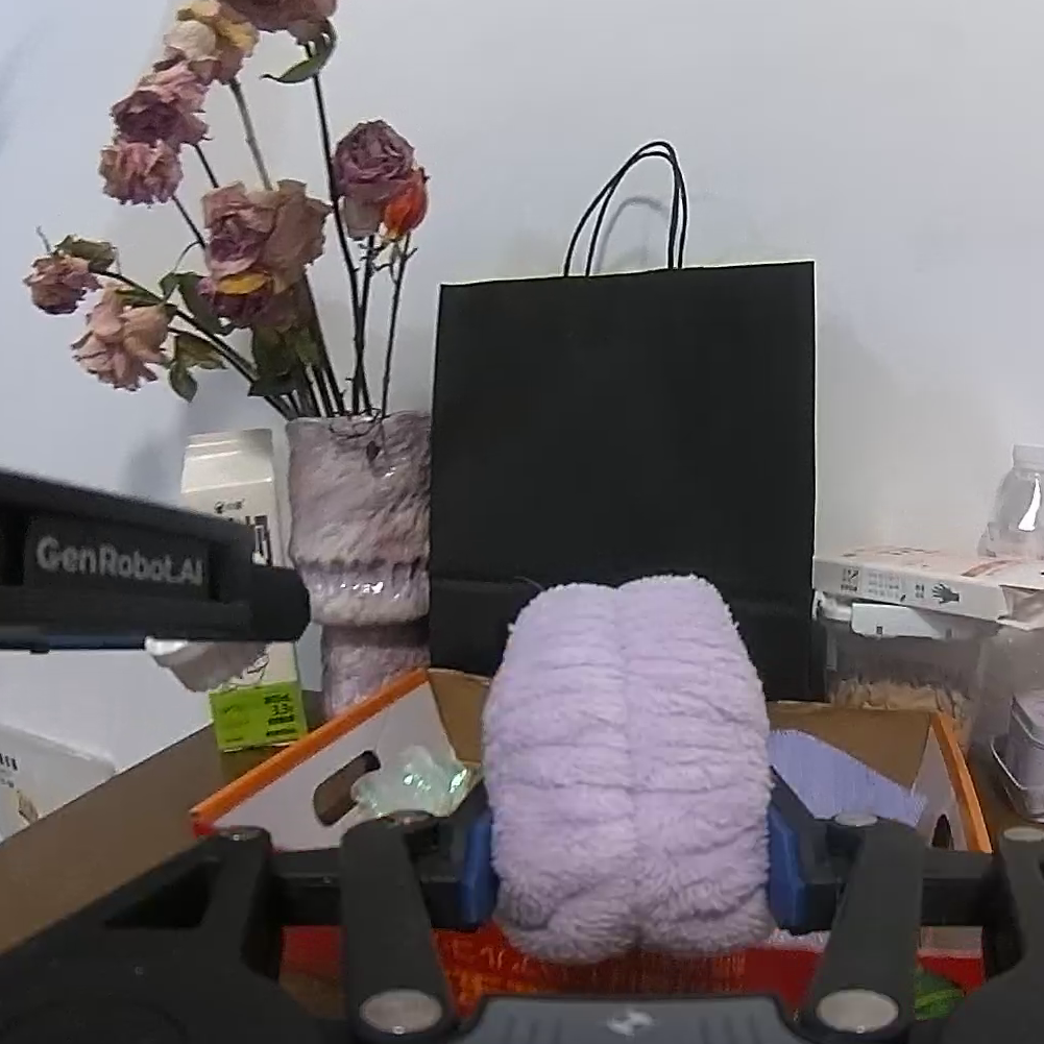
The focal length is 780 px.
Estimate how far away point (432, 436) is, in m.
0.496
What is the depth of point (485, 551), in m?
0.501
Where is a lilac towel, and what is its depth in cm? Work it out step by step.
Pixel: (622, 726)
Endpoints: (485, 779), (767, 759)
Size in the image = √((767 - 485)² + (779 - 759)²) = 283 px
Actual size ≈ 4.4 cm
Distance = focal length · actual size / size in the image = 780 · 4.4 / 283 = 12.1 cm
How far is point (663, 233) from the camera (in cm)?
53.3
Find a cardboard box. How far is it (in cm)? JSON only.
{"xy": [419, 707], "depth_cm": 47.9}
